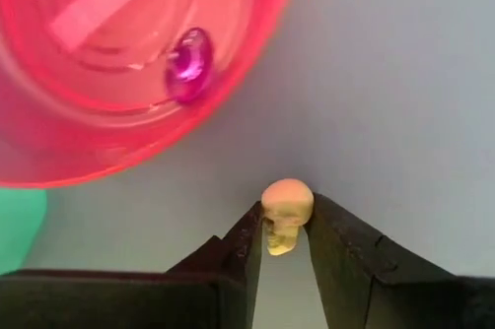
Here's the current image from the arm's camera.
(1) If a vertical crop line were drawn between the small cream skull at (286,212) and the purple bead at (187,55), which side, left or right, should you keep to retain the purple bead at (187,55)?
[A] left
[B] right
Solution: A
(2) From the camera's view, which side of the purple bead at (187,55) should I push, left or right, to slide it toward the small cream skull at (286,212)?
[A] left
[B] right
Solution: A
